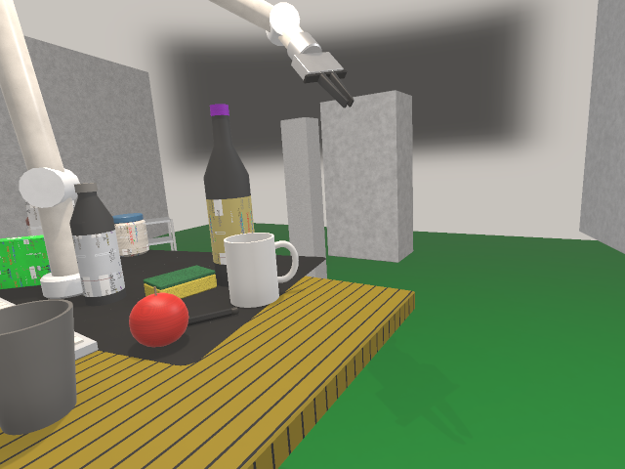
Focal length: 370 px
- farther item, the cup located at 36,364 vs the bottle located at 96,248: the bottle
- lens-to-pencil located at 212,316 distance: 49.0 cm
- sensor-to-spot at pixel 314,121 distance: 254.4 cm
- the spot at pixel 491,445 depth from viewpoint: 129.0 cm
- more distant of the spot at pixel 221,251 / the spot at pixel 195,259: the spot at pixel 195,259
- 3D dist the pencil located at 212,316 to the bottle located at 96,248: 22.8 cm
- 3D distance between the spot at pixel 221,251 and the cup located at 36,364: 34.2 cm
